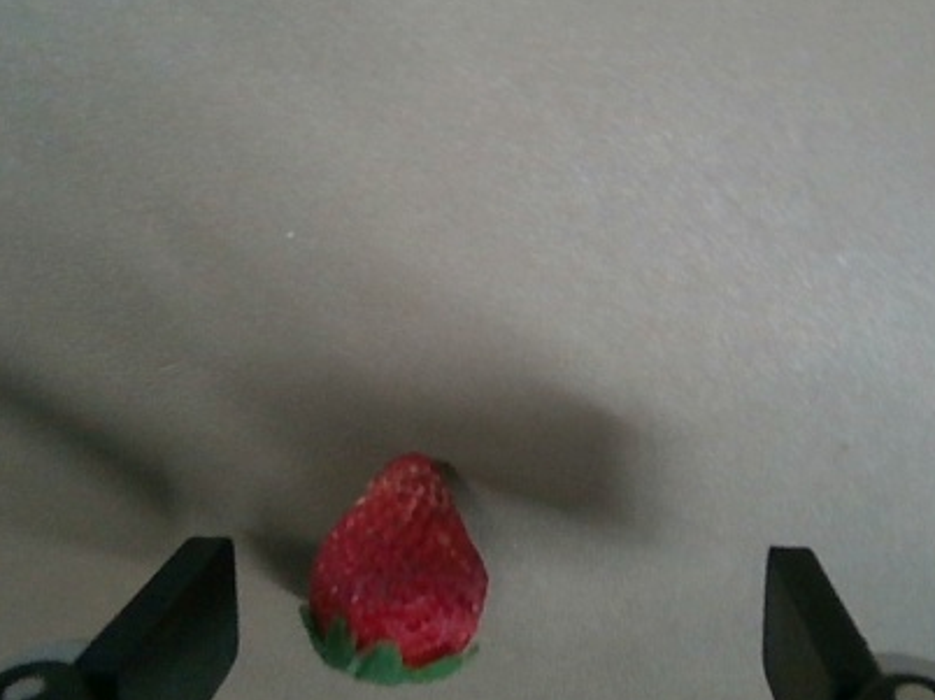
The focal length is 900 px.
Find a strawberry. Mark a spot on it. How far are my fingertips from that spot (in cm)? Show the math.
Where the fingertips would meet: pixel (502, 597), depth ≈ 16.4 cm
Strawberry: pixel (398, 584), depth ≈ 14.7 cm
Forward = object depth − fingertip depth = 14.7 − 16.4 = -1.7 cm
Right of the fingertips ≈ -1.6 cm
Down from the fingertips ≈ -0.9 cm
Total distance = √(forward² + right² + down²) = √((-1.7)² + (-1.6)² + (-0.9)²) = 2.5 cm
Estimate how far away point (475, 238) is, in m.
0.162
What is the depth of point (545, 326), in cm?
16.6
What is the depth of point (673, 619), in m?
0.178
